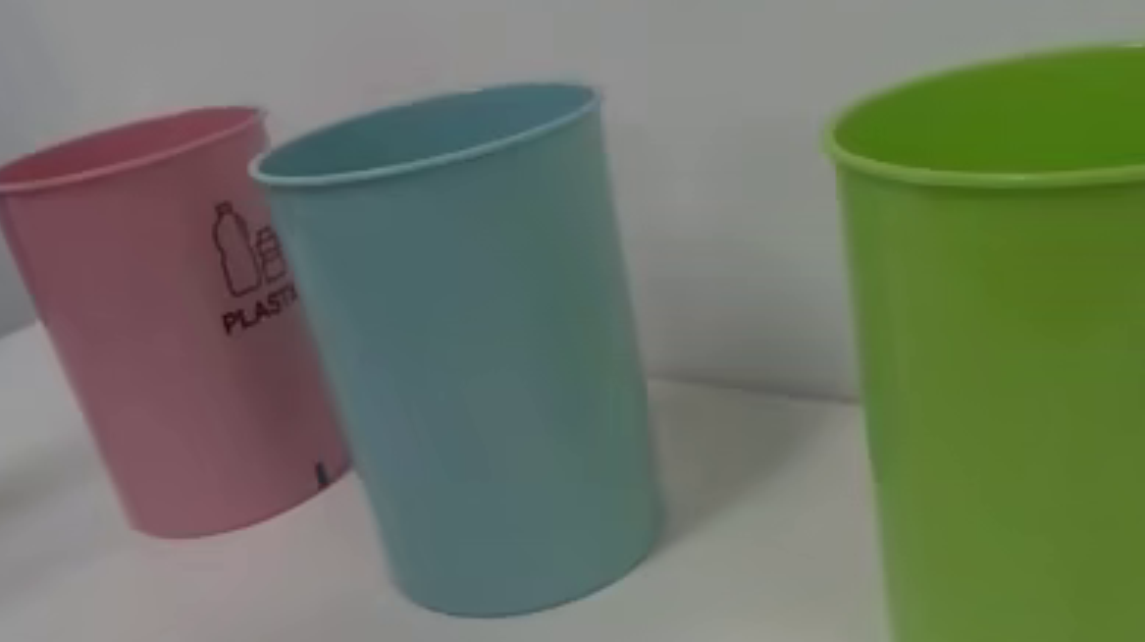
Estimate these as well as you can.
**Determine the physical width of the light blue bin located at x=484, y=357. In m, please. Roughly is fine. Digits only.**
0.14

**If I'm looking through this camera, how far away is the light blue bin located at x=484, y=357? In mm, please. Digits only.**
475

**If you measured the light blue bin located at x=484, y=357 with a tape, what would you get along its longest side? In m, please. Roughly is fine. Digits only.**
0.26

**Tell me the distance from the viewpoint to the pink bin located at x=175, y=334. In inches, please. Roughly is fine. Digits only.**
24

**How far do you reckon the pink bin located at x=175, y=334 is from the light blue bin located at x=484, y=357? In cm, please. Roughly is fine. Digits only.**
23

